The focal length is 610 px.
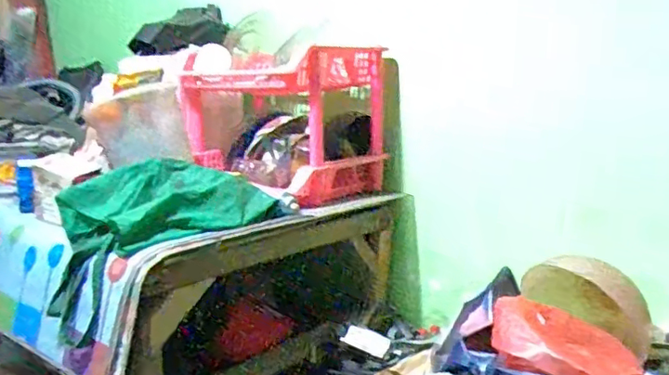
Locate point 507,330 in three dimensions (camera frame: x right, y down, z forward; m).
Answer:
(0.287, 0.237, 1.006)

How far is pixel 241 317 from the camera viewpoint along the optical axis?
1.23 m

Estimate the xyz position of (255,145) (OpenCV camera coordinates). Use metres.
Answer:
(-0.193, -0.104, 1.495)

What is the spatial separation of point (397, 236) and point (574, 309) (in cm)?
51.0

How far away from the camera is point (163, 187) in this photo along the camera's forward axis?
121.3 centimetres

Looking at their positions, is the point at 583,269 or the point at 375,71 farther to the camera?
the point at 375,71

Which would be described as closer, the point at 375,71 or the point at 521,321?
the point at 521,321

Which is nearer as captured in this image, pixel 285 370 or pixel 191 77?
pixel 285 370

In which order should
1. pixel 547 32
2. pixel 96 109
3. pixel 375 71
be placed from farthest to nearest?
pixel 547 32, pixel 375 71, pixel 96 109

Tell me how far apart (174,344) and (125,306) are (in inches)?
5.56

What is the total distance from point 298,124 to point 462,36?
85.3 cm

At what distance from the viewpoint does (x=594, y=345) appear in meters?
0.97

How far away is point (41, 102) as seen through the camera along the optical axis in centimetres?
216.8

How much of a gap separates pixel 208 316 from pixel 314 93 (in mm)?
511

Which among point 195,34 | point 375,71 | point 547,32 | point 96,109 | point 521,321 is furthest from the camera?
point 547,32

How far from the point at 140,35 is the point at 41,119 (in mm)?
788

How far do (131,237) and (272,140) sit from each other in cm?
41.2

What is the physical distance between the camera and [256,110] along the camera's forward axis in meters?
1.68

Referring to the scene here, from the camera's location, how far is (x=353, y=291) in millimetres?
1406

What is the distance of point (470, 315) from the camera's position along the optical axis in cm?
108.3

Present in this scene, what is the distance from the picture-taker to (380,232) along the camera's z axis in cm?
143.8

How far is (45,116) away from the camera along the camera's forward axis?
85.19 inches

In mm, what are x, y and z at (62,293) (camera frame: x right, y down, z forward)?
(-488, 191, 1092)
